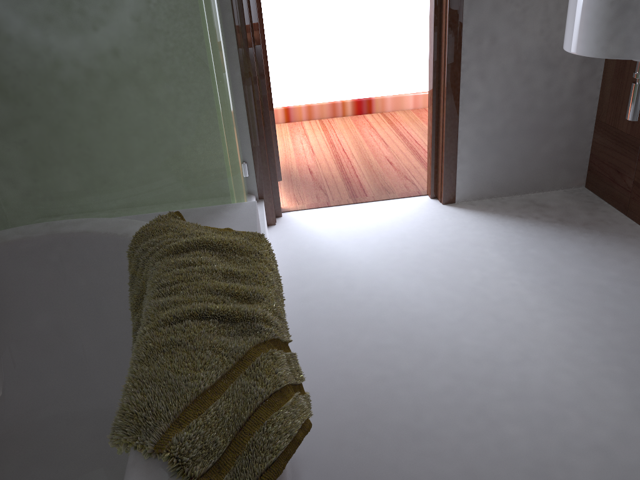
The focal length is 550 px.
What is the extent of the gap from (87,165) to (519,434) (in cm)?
128

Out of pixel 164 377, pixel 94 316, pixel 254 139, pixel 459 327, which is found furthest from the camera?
pixel 254 139

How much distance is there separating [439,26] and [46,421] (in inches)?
75.6

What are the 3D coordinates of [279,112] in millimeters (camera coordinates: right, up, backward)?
(-275, 866, -3775)

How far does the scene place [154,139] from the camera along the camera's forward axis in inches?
57.0

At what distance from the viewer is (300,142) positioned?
11.2 feet

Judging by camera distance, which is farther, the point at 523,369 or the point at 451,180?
the point at 451,180

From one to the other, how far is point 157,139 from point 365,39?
2.54 meters

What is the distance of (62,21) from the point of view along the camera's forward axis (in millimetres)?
1298

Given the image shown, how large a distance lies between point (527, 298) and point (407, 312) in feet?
1.30

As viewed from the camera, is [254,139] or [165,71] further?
[254,139]

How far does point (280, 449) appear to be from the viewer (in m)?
0.77

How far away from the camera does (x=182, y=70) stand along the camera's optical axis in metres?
1.38

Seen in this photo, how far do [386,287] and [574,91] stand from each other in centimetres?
120

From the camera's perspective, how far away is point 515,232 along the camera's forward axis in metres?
2.20

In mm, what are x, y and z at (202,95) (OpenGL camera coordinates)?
(-298, 368, -1411)

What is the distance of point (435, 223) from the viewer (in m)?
2.33

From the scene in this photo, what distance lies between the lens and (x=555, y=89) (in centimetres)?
230

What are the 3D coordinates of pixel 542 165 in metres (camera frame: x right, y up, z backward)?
(0.98, 0.33, -2.45)

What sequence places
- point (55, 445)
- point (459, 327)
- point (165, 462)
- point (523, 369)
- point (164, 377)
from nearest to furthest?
1. point (165, 462)
2. point (164, 377)
3. point (55, 445)
4. point (523, 369)
5. point (459, 327)

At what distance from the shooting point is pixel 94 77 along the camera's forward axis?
1363 mm

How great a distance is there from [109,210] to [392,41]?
8.83 ft

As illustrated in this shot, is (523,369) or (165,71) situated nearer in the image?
(165,71)
